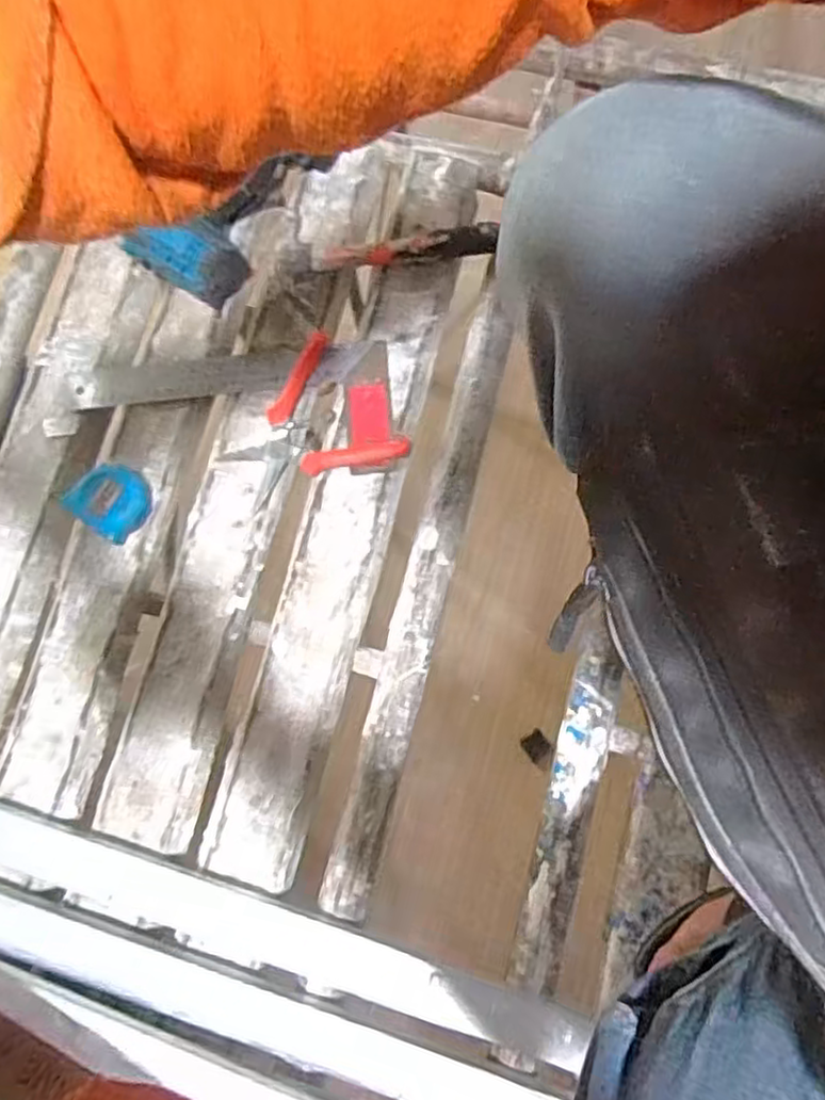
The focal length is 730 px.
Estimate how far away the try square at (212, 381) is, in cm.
65.9
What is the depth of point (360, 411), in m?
0.64
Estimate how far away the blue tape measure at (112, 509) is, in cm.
64.4
